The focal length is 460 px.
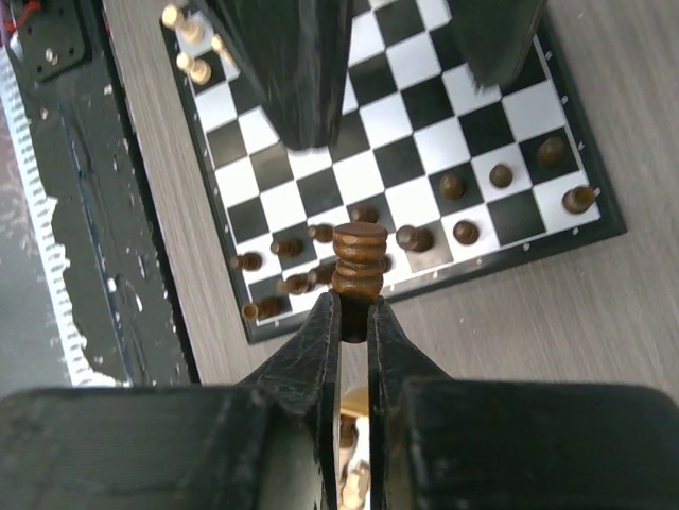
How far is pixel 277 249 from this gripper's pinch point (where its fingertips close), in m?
0.187

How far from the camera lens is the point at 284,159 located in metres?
0.354

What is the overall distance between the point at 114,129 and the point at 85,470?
456 mm

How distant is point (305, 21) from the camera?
0.253ft

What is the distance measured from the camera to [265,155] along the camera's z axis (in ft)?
1.180

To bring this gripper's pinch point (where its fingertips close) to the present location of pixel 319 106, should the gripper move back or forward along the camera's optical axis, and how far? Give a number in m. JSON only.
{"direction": "back", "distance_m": 0.064}

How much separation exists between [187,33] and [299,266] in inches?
8.21

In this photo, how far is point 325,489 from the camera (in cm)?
9.6

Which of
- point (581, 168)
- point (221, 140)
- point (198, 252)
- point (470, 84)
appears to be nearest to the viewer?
point (581, 168)

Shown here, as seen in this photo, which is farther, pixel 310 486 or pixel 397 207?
pixel 397 207

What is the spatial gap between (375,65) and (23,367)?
0.434 metres

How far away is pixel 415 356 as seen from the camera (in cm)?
9.5

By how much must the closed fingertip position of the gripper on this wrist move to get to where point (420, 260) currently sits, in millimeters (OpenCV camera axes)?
(52, -13, 170)

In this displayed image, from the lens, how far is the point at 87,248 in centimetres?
43.4

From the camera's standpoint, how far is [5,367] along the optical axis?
468mm

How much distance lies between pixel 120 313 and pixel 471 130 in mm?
340

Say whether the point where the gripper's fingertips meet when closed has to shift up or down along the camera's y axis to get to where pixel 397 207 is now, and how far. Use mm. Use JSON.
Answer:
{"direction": "up", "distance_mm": 51}

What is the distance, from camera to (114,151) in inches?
16.82

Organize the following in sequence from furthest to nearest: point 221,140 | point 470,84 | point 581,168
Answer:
point 221,140 → point 470,84 → point 581,168

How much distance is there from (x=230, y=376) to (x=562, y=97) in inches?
12.88

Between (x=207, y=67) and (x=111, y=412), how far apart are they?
38.4 centimetres

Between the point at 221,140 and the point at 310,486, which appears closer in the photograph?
the point at 310,486

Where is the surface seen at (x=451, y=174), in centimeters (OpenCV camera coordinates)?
(7.7, -5.5, 31.3)

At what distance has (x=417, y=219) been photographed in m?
0.321

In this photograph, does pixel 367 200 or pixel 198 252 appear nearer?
pixel 367 200

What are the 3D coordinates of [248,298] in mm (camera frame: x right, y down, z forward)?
(-71, 34, 365)

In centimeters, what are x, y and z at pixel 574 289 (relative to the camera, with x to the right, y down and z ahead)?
(16.0, 2.3, 30.1)
